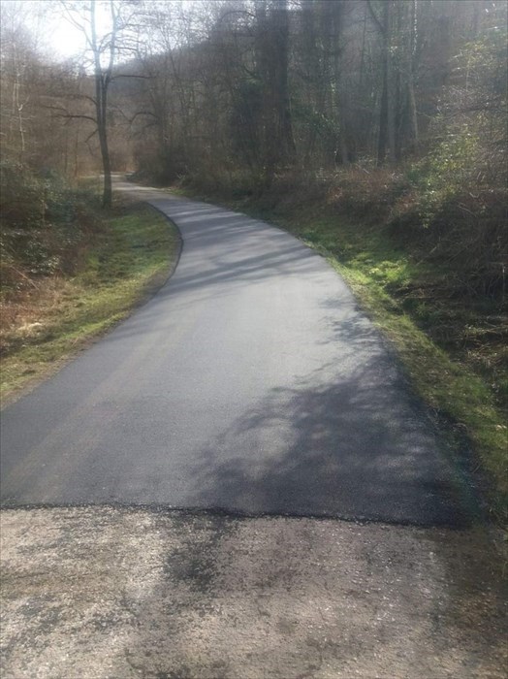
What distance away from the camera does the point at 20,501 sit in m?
5.15

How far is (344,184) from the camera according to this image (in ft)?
77.3

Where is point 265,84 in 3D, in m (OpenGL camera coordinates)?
(0.58, 13.35, -33.91)

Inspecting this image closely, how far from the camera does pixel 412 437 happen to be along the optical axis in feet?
19.1

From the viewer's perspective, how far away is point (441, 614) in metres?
3.57

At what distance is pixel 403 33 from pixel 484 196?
18.4 meters

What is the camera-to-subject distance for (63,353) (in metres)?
9.53

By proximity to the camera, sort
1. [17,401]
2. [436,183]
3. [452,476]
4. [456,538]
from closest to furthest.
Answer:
[456,538]
[452,476]
[17,401]
[436,183]

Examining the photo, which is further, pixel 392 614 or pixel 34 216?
pixel 34 216

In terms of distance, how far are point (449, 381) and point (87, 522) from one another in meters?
4.44

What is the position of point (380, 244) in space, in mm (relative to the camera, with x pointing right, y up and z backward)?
(3262, 2437, -16672)

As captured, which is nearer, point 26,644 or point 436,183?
point 26,644

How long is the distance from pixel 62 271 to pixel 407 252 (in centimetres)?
843

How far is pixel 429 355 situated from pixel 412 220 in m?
8.30

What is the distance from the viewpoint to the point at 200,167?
42188 millimetres

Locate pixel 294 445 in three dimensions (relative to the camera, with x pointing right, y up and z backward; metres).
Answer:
(0.36, -0.96, -5.84)

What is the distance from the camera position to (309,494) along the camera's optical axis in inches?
195

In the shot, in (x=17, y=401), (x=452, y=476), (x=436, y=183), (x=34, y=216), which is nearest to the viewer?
(x=452, y=476)

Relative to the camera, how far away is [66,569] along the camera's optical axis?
4.26 m

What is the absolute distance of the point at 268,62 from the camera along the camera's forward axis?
3338cm

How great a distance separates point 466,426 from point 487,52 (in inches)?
265

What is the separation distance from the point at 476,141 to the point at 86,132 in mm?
33387

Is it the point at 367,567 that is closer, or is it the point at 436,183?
the point at 367,567
